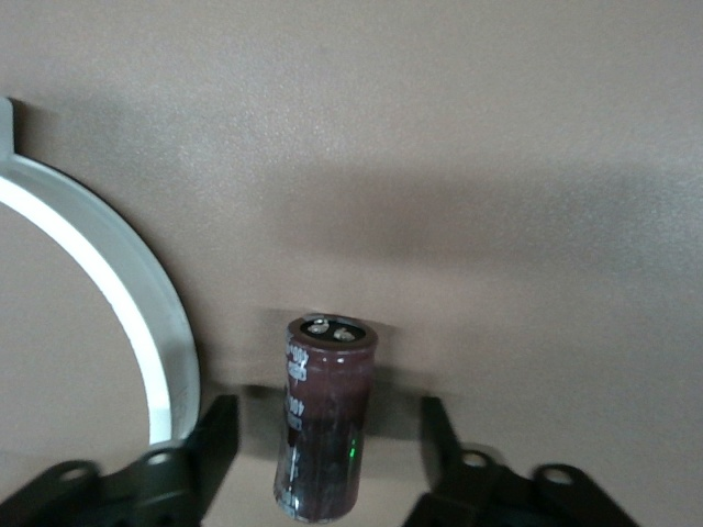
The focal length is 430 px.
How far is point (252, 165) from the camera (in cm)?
14.1
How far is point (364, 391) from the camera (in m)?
0.133
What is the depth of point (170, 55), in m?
0.136
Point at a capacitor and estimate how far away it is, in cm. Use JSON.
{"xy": [331, 348], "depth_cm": 12.6}
